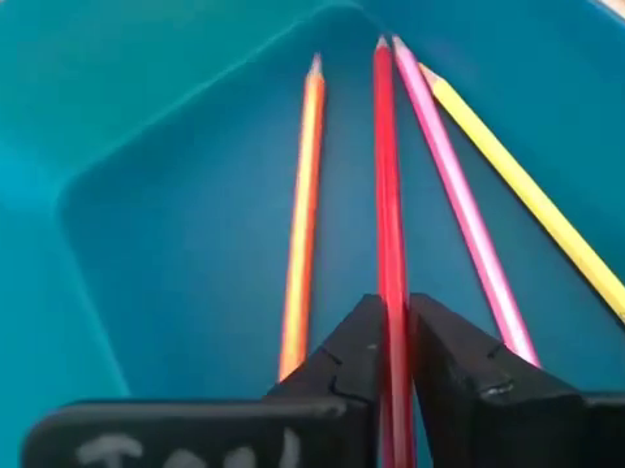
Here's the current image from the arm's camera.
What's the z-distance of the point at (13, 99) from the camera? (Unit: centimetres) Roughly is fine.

The distance between the lens and the point at (13, 99) is 16 cm.

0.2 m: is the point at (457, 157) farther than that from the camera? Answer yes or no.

no

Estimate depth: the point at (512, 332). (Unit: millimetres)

The distance from the camera to the point at (512, 332) is 129 mm.

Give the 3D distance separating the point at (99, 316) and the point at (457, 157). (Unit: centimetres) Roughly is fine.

The distance from the point at (99, 316) to the point at (457, 157) is 15 cm.

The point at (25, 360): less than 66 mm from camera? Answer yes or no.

no

